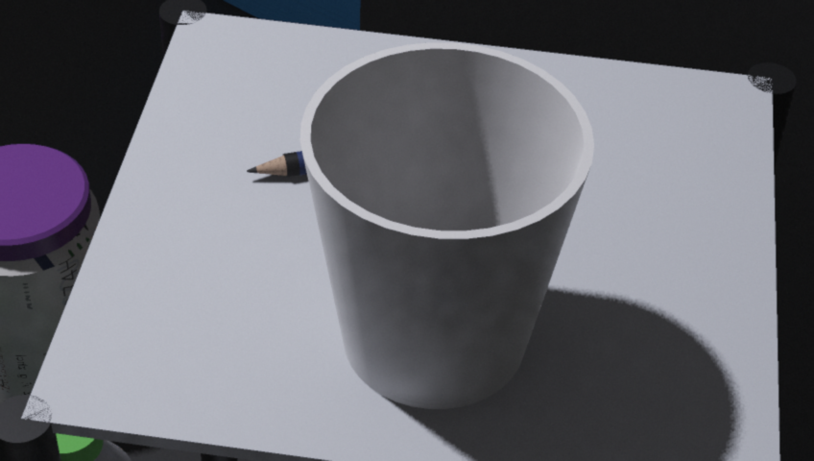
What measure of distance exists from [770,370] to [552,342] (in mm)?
72

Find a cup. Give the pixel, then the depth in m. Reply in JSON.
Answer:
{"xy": [442, 173], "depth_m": 0.537}

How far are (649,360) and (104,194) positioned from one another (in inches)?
68.02

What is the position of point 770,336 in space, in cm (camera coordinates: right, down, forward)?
(12.1, 3.5, 54.9)

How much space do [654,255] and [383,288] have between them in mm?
135

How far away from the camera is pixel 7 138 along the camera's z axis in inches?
89.30

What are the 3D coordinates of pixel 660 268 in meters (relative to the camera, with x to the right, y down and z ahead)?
(0.088, 0.013, 0.570)

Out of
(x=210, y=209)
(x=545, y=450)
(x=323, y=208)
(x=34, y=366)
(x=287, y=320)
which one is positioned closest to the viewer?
(x=323, y=208)

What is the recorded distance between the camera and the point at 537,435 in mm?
517

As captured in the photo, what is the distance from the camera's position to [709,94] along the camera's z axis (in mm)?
637

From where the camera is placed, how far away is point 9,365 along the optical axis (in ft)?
2.803

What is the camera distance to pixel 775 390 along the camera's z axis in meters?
0.533

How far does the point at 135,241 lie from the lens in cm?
57.1

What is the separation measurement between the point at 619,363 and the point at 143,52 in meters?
1.950

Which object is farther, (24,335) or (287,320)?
(24,335)

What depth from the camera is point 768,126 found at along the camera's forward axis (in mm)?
625

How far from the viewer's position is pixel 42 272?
31.85 inches

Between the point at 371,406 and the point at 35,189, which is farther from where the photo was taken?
the point at 35,189
